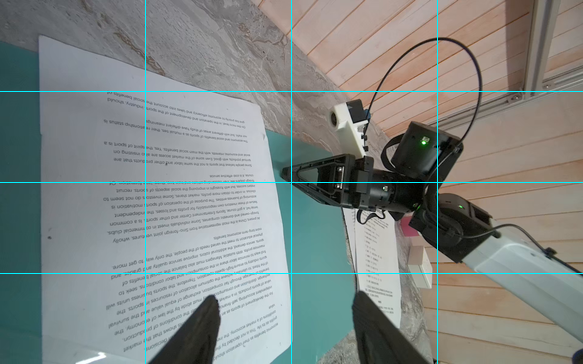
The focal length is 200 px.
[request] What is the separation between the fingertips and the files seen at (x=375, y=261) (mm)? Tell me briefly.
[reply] About 447 millimetres.
